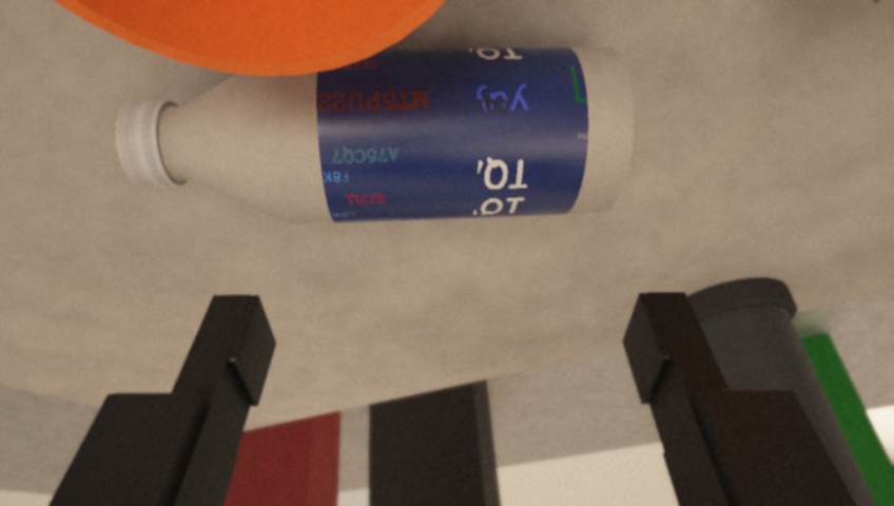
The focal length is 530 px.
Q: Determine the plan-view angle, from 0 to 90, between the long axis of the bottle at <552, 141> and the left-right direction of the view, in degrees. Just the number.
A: 2
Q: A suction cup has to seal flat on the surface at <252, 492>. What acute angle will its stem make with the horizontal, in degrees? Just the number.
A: 0
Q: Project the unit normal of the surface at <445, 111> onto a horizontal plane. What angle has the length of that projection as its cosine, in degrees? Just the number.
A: 30
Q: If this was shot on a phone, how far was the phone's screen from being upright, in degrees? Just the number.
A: 32
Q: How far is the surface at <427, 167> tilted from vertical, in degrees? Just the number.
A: 64
